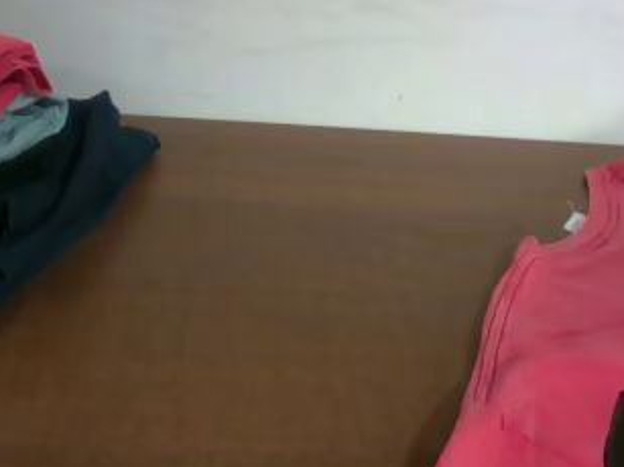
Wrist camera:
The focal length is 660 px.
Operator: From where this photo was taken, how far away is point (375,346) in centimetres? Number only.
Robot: 37.5
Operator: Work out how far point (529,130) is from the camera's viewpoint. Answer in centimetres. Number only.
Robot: 64.5
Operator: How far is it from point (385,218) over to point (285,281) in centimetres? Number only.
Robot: 11.1
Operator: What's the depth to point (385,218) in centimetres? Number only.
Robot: 49.4
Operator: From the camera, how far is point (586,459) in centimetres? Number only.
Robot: 31.9
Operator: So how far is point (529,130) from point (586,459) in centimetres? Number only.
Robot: 39.5
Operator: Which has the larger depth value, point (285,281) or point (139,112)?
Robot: point (139,112)
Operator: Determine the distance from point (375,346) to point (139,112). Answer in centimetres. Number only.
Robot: 35.8
